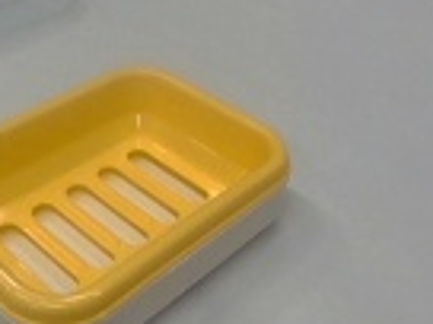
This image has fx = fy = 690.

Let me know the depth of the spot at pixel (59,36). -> 39.7 centimetres
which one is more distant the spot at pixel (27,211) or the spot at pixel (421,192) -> the spot at pixel (421,192)
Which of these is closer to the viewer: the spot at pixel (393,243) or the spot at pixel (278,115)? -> the spot at pixel (393,243)
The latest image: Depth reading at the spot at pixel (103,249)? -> 25.6 centimetres
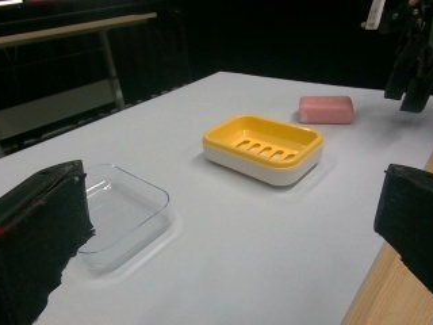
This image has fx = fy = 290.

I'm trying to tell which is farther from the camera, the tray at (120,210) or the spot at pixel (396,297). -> the tray at (120,210)
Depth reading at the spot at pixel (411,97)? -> 36.1 centimetres
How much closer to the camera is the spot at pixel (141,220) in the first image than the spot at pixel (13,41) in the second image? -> 77.8 centimetres
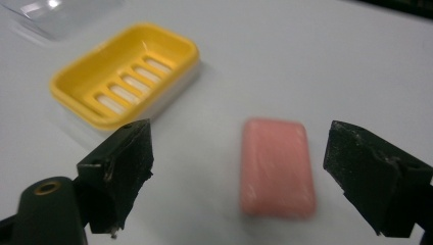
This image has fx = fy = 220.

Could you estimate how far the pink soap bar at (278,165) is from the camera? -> 16.3 centimetres
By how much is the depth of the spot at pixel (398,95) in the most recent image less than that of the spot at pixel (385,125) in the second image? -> 18.4 centimetres
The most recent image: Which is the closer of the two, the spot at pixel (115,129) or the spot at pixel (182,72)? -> the spot at pixel (115,129)
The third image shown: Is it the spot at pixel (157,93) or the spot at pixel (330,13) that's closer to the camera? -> the spot at pixel (157,93)
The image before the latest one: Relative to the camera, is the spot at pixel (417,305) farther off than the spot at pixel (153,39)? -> nope
